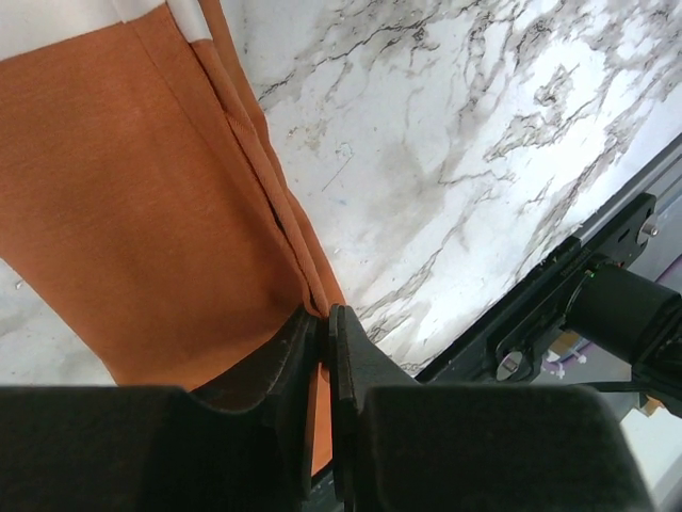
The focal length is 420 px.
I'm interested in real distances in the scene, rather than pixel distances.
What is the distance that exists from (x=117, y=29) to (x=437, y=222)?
6.14 inches

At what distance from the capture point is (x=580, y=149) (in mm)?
262

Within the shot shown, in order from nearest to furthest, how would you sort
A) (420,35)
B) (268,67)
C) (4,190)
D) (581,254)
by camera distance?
(4,190), (268,67), (420,35), (581,254)

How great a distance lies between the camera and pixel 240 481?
6.1cm

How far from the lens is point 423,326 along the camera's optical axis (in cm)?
24.9

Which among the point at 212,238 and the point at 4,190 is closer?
the point at 4,190

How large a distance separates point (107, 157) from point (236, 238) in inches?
1.78

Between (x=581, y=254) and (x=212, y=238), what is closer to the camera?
(x=212, y=238)

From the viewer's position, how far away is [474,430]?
0.031 meters

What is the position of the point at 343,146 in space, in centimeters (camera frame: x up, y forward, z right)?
(4.4, 16.2, 0.0)

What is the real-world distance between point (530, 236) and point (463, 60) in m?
0.139

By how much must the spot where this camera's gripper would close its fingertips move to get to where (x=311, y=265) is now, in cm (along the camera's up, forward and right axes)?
(1.7, 0.5, -0.5)

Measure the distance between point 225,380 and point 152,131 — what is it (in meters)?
0.077

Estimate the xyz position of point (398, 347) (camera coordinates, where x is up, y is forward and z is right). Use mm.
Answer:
(-50, 243, 31)

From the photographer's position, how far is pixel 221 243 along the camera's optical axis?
14.0 centimetres

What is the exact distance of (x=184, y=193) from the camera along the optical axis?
0.128 m

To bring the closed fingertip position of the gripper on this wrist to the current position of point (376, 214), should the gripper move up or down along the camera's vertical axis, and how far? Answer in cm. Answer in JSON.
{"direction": "up", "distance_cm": 3.9}

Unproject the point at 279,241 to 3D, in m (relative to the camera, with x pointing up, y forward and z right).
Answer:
(0.007, 0.148, -0.023)

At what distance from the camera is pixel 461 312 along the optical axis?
0.875 feet

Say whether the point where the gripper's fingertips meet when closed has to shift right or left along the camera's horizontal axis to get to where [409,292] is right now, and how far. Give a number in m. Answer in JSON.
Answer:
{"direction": "right", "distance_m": 0.042}

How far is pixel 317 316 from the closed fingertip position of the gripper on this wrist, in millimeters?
9

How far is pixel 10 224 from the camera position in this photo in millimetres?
109

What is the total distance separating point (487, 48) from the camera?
181 millimetres

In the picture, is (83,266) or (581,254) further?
(581,254)

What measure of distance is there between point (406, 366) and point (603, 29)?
23.4cm

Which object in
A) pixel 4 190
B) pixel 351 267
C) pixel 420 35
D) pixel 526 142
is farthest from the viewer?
pixel 526 142

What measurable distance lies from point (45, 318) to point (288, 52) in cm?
11.3
